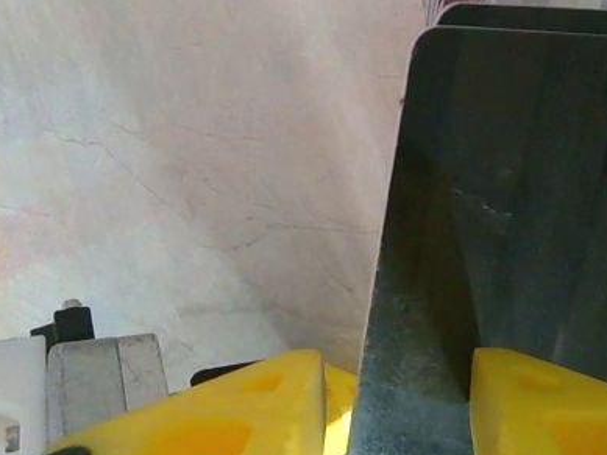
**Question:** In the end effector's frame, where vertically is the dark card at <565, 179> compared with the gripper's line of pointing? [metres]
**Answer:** up by 0.032m

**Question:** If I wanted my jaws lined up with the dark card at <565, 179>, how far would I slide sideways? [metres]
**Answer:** right by 0.023m

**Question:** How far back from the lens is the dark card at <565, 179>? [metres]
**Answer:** 0.083m

